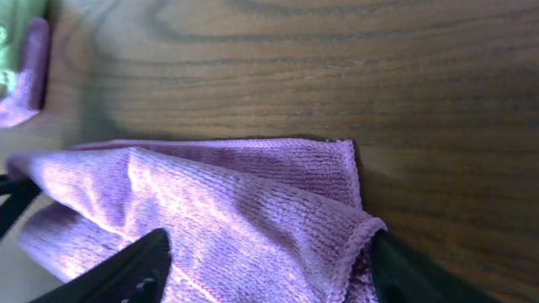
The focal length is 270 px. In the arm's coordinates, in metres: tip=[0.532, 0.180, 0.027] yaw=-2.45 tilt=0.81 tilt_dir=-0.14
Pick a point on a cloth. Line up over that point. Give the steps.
Cloth: pixel (253, 201)
Going straight down, the gripper lands at: (284, 244)
Error right in the picture ≈ -0.016 m
Error up in the picture ≈ 0.016 m
Picture right, in the arm's axes = (cos(yaw), sin(yaw)) = (cos(-2.45), sin(-2.45)) = (-0.770, -0.638)
Picture up, in the arm's axes = (-sin(yaw), cos(yaw)) = (0.638, -0.770)
Move = error right × picture right + error up × picture up = -0.016 × (-0.770, -0.638) + 0.016 × (0.638, -0.770) = (0.023, -0.002) m
New position = tip + move = (0.532, 0.180) + (0.023, -0.002) = (0.555, 0.178) m
Length of the move = √(0.023² + (-0.002)²) = 0.023 m
Lined up to begin with (within 0.02 m)? 0.023 ≥ 0.02, so no
